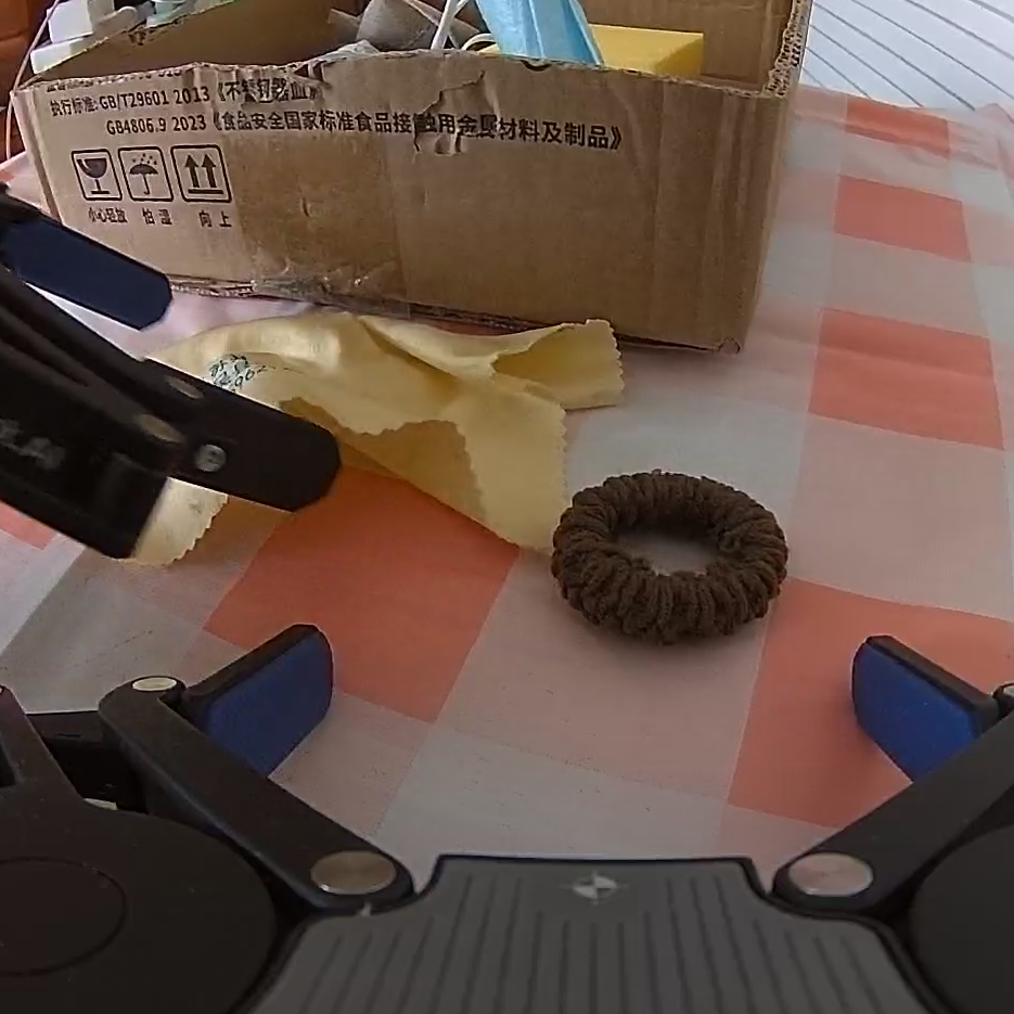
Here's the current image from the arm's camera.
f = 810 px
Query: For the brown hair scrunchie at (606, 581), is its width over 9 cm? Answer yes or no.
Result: No
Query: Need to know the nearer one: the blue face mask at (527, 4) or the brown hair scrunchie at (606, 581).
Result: The brown hair scrunchie
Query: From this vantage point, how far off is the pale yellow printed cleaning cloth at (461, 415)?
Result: 18.1 cm
